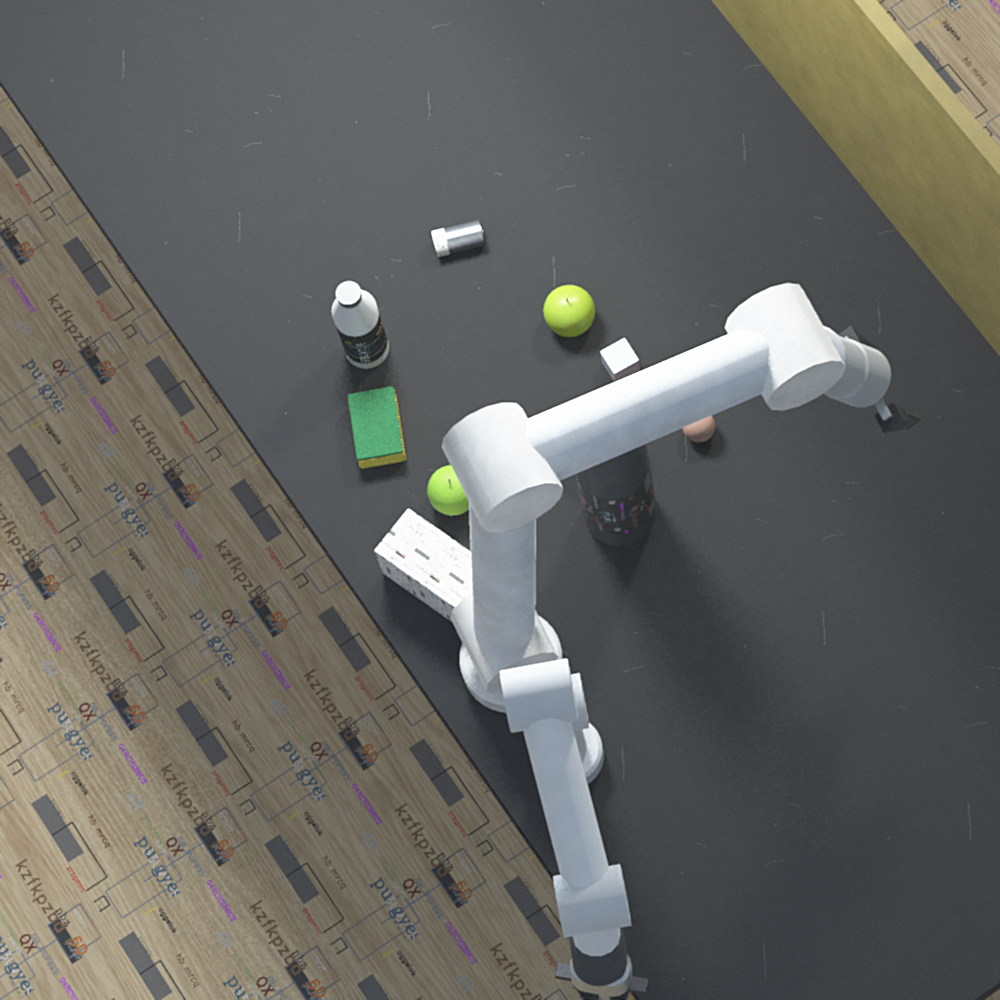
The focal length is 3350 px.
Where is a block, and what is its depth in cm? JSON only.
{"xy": [620, 360], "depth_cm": 409.9}
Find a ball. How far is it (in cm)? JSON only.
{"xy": [700, 430], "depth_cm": 405.4}
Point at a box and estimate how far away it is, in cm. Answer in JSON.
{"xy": [426, 563], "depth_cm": 398.0}
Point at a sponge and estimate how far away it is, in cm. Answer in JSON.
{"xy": [376, 427], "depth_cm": 410.2}
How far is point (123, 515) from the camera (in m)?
5.046
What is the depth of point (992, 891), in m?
3.849
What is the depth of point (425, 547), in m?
3.988
